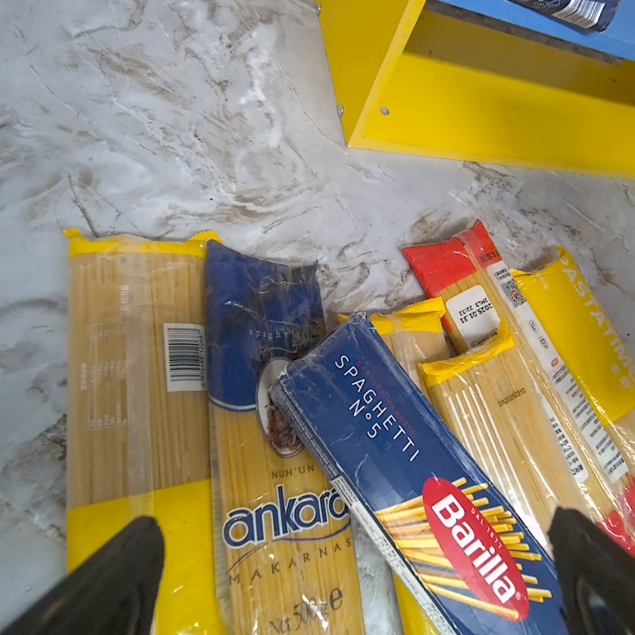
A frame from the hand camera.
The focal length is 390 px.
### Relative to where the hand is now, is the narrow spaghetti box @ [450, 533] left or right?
I'm going with right.

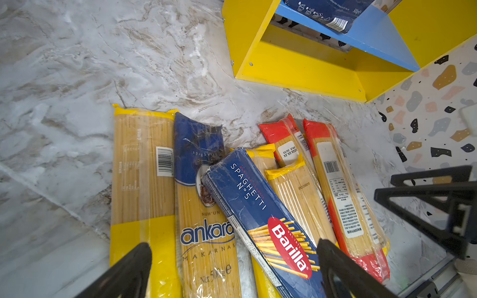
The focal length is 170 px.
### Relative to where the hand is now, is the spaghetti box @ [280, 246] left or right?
I'm going with right.

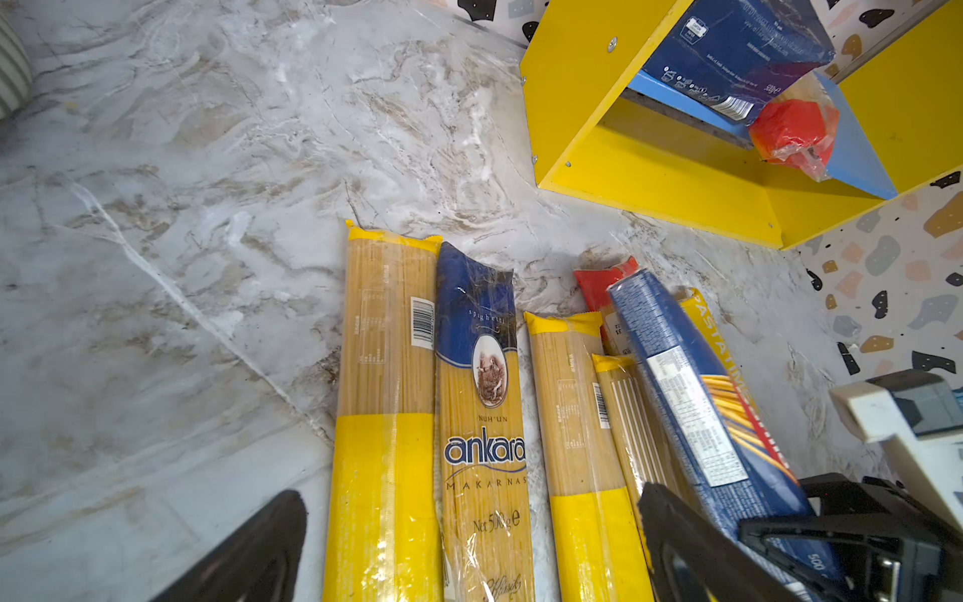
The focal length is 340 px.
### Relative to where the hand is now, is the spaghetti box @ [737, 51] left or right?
I'm going with right.

